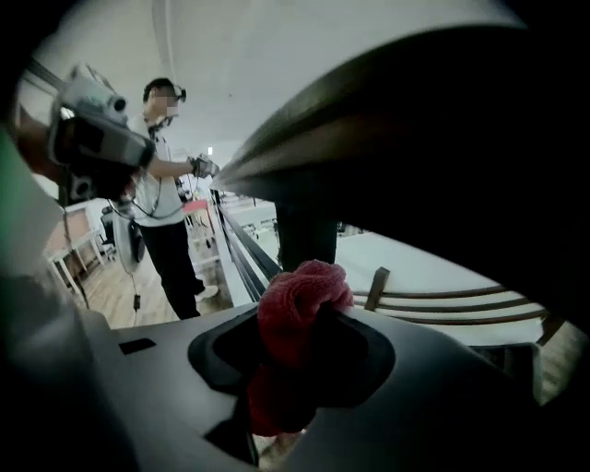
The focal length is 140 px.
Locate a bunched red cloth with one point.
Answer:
(299,303)

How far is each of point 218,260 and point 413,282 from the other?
2.497 m

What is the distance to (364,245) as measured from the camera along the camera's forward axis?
5.850 feet

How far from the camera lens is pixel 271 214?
4688mm

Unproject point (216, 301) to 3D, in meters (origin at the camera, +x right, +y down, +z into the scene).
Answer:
(-0.735, 0.664, 1.187)

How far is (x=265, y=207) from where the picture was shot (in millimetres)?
4438

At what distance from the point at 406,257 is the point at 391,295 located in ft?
1.863

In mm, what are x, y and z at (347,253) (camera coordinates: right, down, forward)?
(863, 301, 2084)

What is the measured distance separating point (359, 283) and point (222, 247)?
217.0 cm

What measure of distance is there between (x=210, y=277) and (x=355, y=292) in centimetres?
211.7

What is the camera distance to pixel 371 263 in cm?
173.7

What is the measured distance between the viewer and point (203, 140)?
3095mm

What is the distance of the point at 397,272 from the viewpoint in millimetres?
1418

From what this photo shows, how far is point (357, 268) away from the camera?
1.961 m

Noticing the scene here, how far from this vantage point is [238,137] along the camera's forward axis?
348.0cm
